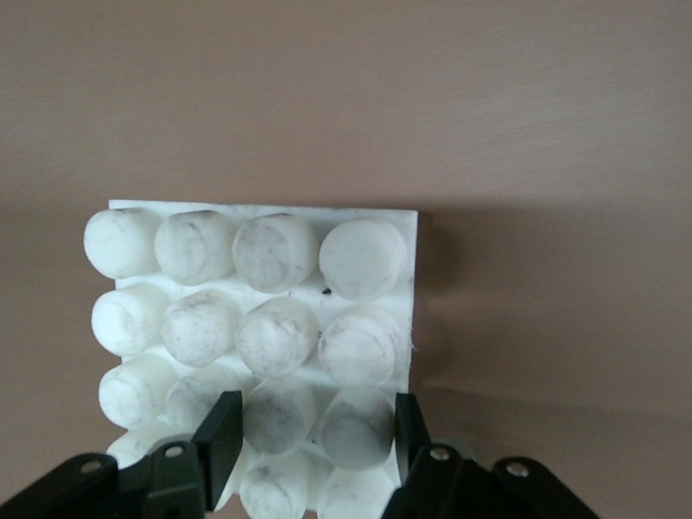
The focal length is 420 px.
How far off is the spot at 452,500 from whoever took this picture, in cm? Looks like 9.4cm.
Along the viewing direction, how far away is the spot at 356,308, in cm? Roughly 14.0cm from the viewpoint.
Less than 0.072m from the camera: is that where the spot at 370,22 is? no
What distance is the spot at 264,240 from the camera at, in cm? It's roughly 13.1cm from the lens.
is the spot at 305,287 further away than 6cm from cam yes
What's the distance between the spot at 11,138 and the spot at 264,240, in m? They're about 0.149m apart.
